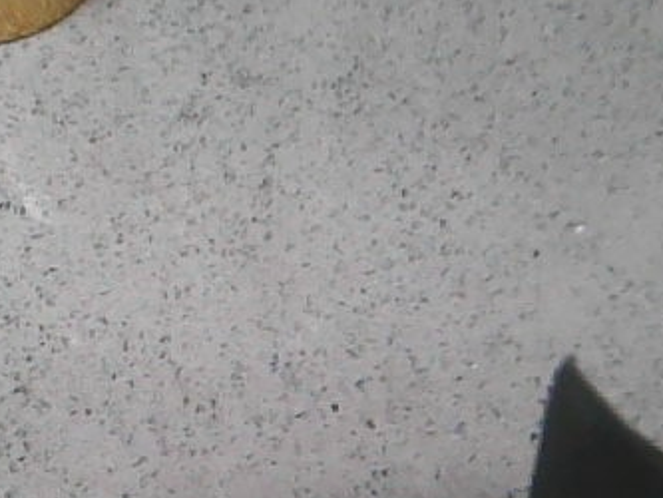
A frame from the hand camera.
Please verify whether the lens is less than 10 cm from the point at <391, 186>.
no
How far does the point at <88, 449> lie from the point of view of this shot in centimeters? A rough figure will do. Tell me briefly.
From the lens, the point at <88, 449> is about 26 cm away.
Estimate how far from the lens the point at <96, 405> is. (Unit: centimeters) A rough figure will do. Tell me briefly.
The z-distance from the camera to the point at <96, 405> is 26 cm.
